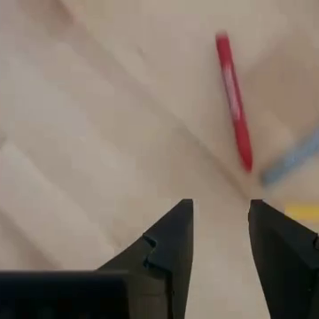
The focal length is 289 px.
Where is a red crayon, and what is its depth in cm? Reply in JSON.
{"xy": [234, 97], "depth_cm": 18.1}
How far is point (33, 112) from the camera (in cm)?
19.5
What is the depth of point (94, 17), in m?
0.19
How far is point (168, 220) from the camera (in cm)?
8.4
